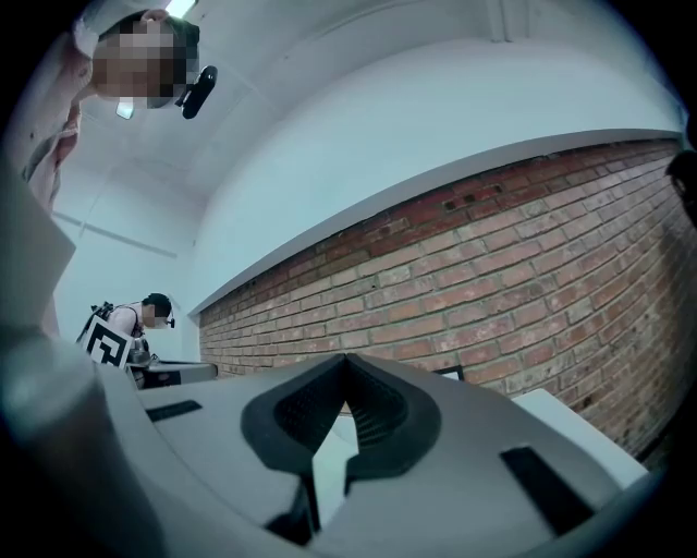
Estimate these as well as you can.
Question: What is the distance between point x=206, y=325 and point x=476, y=367, measured point to point? Report lengths in millimeters. Reply in plain English.
Answer: The distance is about 1980 mm.

Question: Can you estimate how far point x=280, y=350 is from point x=212, y=168? Report lengths in millimeters. Reply in plain English.
Answer: About 2417 mm.

Question: Is it the case that point x=212, y=168 is closer to the camera than point x=206, y=325? Yes or no?
Answer: No

Question: Between point x=471, y=346 and point x=280, y=350, what's closest to the camera? Reply in plain English.
Answer: Point x=471, y=346, it seems.

Question: In this picture, how far from the camera is point x=476, y=367? Report lengths in millimeters. Reply in plain English.
Answer: Estimated at 350 mm.

Question: Which is nearer in depth, point x=487, y=259 or point x=337, y=155? Reply in plain English.
Answer: Point x=487, y=259 is nearer the lens.

